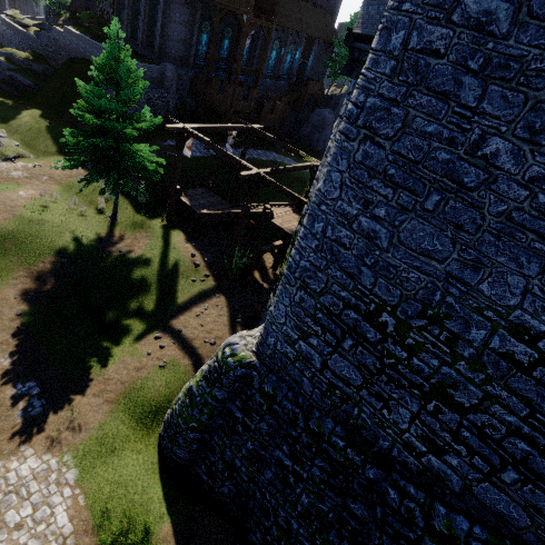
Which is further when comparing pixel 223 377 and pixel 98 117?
pixel 98 117

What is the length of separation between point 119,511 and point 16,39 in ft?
184

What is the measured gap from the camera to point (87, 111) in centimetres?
1826

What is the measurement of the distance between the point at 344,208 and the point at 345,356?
337cm

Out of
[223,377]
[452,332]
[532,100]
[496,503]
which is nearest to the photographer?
[532,100]

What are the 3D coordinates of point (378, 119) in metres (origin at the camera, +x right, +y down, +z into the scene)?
(1.87, -2.71, 6.19)

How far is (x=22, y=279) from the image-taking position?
17346 mm

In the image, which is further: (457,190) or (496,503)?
(496,503)

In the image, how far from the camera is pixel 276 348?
9.68m

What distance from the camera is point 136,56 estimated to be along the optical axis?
3248cm

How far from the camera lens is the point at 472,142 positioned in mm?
5431

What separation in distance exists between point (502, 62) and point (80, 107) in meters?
20.0

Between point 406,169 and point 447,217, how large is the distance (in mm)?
1061

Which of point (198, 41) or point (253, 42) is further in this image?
point (253, 42)

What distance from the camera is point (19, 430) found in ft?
39.2

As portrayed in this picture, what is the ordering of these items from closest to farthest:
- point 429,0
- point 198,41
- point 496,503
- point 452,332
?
point 429,0, point 452,332, point 496,503, point 198,41

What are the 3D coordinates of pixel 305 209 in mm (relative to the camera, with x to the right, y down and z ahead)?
(1372, -2686, 14896)

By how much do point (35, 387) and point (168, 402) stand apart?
4955 mm

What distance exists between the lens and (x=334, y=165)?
278 inches

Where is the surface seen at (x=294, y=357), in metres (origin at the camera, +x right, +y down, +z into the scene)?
(0.55, 2.15, 9.34)

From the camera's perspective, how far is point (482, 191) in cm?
556

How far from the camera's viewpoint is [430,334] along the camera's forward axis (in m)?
6.80

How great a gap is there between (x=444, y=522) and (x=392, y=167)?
687 cm
